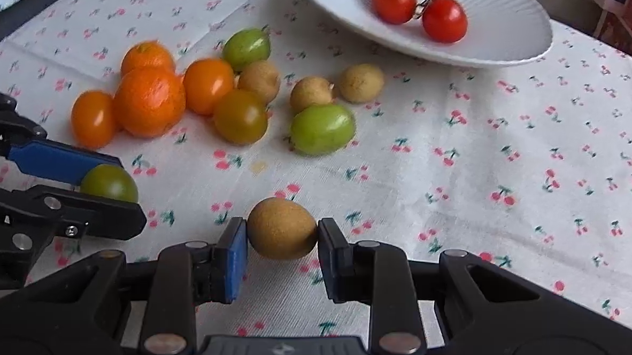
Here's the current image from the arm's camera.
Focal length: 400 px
I'm curious how wide the green tomato at pixel [322, 128] is.
Options: 0.06 meters | 0.03 meters
Answer:
0.03 meters
Looking at this photo, what's the depth of the white ribbed plate?
Options: 0.54 meters | 0.28 meters | 0.14 meters
Answer:
0.28 meters
the green tomato at pixel [322, 128] or the tan round fruit at pixel [280, 229] nearer to camera
Options: the green tomato | the tan round fruit
Answer:
the tan round fruit
